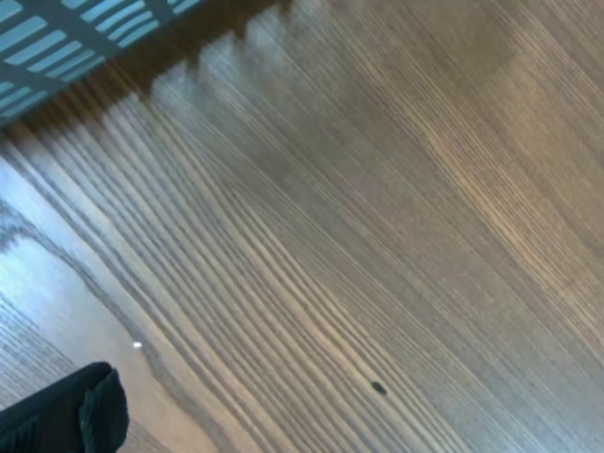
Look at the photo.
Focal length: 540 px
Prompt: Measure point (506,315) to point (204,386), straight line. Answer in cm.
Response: Straight line: 22.3 cm.

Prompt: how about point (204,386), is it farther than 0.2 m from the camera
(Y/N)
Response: Y

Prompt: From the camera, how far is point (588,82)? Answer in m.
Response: That's 0.379 m.

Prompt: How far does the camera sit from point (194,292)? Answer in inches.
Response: It's 14.9 in away.

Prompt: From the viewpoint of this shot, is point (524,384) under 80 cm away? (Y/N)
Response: Y

